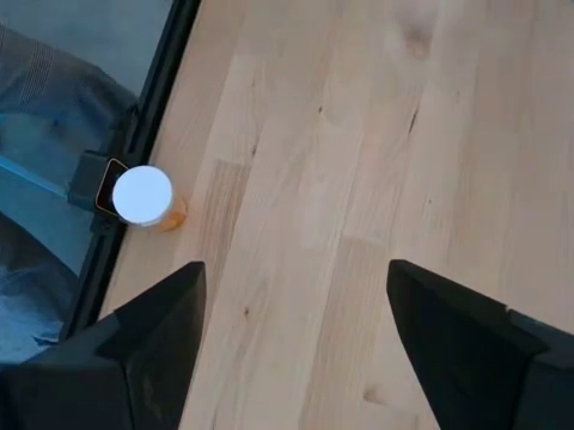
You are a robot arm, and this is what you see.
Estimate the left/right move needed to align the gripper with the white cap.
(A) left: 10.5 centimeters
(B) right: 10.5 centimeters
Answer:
A
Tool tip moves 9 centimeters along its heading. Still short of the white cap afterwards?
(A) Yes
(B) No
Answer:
A
